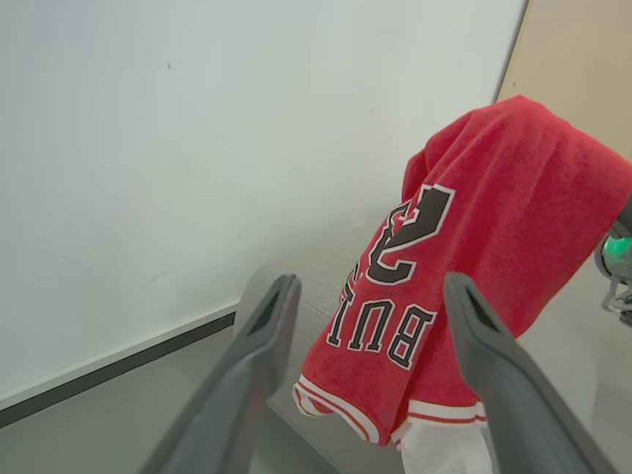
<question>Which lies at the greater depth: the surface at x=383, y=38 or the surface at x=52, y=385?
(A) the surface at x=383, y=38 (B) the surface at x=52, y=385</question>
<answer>(A)</answer>
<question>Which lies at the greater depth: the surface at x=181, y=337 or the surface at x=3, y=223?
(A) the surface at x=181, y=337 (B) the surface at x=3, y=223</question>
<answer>(A)</answer>
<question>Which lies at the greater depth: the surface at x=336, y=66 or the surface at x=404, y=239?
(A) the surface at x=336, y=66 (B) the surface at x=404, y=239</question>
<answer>(A)</answer>
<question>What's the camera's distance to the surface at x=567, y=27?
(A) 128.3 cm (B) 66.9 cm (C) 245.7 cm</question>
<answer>(A)</answer>
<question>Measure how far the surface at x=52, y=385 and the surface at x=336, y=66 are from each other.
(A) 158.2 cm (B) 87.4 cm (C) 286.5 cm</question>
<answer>(B)</answer>
